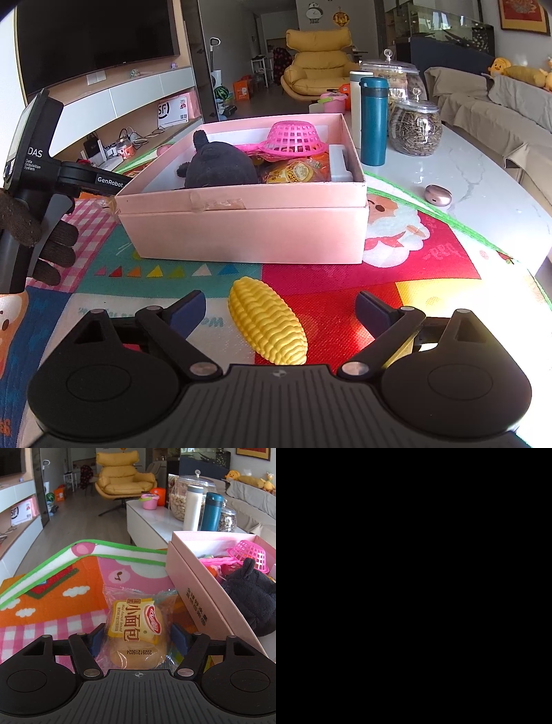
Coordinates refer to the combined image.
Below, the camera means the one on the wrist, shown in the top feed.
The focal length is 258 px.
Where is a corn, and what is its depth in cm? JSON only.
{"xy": [267, 325], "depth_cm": 11.2}
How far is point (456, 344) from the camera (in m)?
0.06
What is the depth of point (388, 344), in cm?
6.6
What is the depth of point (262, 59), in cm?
466.7
